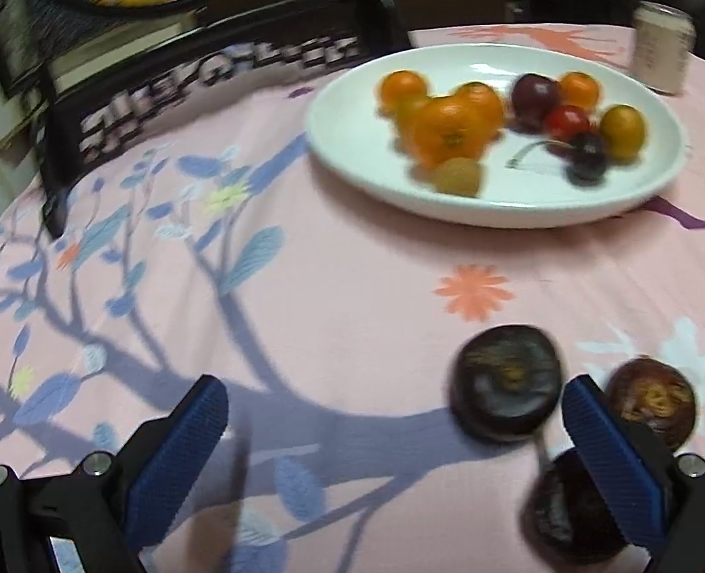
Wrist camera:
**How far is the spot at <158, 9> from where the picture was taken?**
27.6 centimeters

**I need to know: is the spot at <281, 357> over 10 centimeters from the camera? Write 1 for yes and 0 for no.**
1

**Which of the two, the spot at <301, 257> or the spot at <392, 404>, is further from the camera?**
the spot at <301, 257>

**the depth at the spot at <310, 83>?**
39.0 centimeters

